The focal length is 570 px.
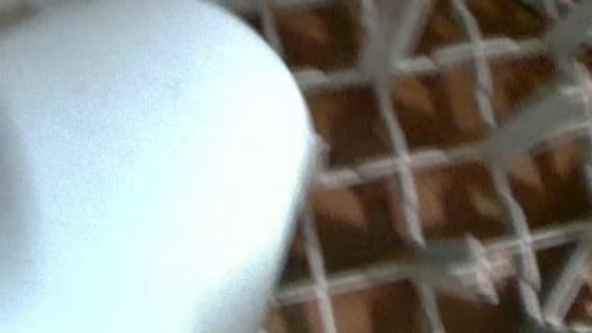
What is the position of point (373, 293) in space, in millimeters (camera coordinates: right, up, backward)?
(29, -47, -208)

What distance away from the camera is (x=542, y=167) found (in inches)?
8.61

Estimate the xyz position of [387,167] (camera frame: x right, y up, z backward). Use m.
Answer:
(0.034, 0.000, -0.208)

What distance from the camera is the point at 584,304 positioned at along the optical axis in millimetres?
207

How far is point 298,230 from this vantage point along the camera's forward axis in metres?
0.21

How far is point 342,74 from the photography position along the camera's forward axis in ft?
0.72

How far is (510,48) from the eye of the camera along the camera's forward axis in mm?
215

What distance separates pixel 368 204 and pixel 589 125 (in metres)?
0.09

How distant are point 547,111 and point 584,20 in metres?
0.07

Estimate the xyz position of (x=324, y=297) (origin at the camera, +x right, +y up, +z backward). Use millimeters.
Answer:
(11, -47, -206)

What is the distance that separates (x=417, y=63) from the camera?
21.4 centimetres

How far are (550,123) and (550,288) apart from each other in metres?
0.08

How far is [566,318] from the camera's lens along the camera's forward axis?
0.676 ft

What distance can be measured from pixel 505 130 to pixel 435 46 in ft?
0.18

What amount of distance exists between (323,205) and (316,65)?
0.06m

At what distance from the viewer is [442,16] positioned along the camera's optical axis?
0.729 ft

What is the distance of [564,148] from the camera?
0.22m

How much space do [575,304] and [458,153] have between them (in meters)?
0.07
